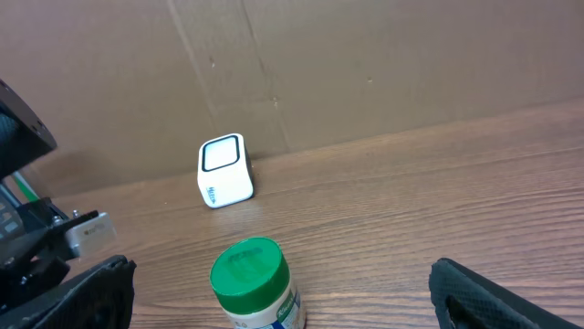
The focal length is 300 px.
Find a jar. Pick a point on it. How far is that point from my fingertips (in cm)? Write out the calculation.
Where the fingertips would meet: pixel (288, 272), depth: about 9.5 cm
Jar: pixel (252, 282), depth: about 23.3 cm
Forward = object depth - fingertip depth = 23.3 - 9.5 = 13.8 cm
Right of the fingertips: about -2.9 cm
Down from the fingertips: about 6.0 cm
Distance = sqrt(forward^2 + right^2 + down^2) = sqrt(13.8^2 + (-2.9)^2 + 6.0^2) = 15.3 cm
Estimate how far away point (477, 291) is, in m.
0.07
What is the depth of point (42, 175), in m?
0.84
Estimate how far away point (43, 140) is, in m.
0.16
